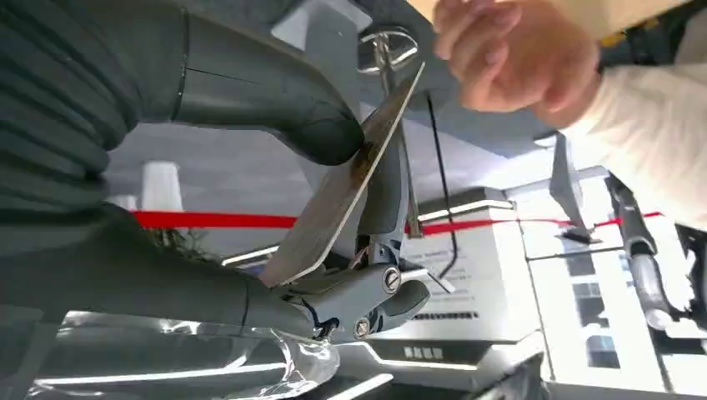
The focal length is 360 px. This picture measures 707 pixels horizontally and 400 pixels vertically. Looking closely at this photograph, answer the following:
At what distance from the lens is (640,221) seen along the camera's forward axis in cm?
152.9

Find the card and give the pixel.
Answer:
(345, 180)
